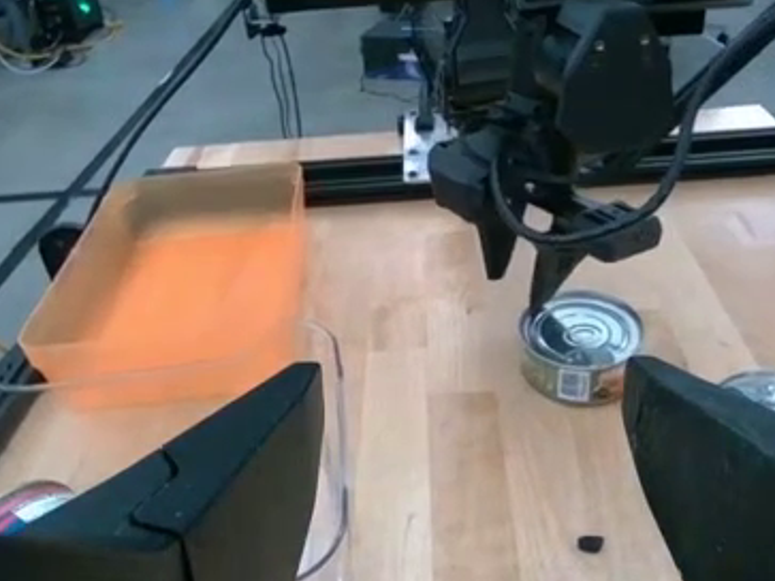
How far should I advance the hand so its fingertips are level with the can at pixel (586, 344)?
33.2 cm.
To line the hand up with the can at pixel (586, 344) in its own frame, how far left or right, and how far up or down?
Shift 11.2 cm right and 16.1 cm down.
